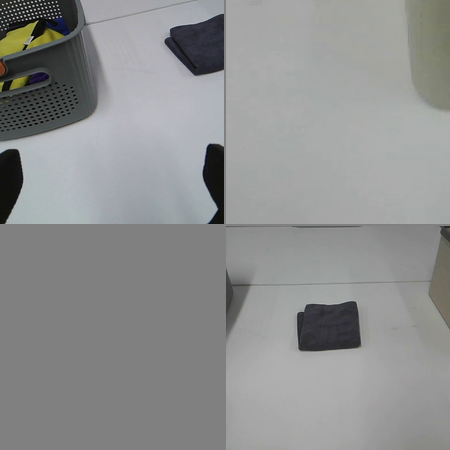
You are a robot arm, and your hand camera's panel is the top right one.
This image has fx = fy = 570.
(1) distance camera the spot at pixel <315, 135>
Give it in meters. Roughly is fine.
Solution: Its depth is about 0.47 m.
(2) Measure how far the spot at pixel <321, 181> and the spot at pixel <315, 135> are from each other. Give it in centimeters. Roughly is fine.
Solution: About 4 cm, straight-line.
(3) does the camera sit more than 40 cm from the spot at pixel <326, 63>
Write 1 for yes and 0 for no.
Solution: 1
